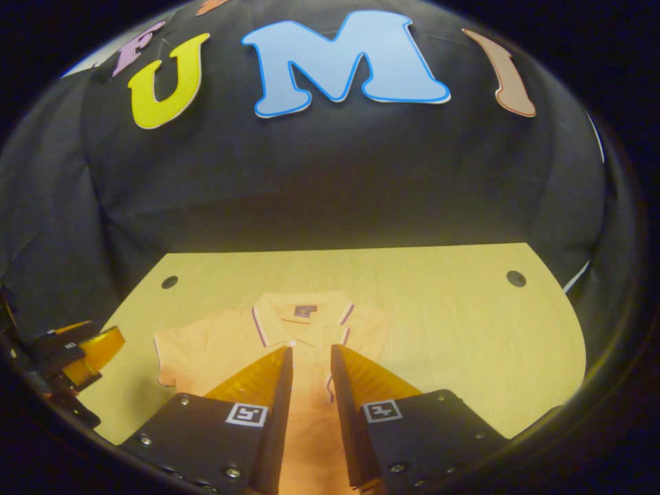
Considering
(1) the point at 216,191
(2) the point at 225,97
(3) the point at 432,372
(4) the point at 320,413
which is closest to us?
(4) the point at 320,413

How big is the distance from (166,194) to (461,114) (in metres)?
0.74

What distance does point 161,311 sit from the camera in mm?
371

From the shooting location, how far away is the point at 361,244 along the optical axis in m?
0.53

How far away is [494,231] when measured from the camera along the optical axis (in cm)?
46.8

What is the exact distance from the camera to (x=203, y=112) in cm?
33.7

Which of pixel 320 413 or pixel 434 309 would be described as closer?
pixel 320 413

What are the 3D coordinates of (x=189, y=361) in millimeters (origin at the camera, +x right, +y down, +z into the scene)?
(-230, 217, 265)

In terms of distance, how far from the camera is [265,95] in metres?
0.32

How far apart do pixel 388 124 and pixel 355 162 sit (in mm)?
113

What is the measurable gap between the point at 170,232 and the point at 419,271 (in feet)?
2.29

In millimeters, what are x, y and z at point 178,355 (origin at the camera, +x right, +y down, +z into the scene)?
(-260, 214, 273)

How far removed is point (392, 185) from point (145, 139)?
0.65 meters

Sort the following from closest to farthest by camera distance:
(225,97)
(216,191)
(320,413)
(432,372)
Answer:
(320,413)
(432,372)
(225,97)
(216,191)

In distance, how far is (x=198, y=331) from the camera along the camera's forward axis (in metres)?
0.33

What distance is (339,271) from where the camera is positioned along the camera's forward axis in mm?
477

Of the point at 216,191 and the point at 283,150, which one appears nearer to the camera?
the point at 283,150

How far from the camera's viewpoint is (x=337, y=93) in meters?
0.31

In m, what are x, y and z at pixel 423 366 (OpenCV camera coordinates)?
(0.139, 0.191, 0.252)

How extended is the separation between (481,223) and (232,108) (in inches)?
25.51

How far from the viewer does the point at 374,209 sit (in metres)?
0.47

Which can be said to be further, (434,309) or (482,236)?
(482,236)

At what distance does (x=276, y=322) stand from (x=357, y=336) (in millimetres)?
140
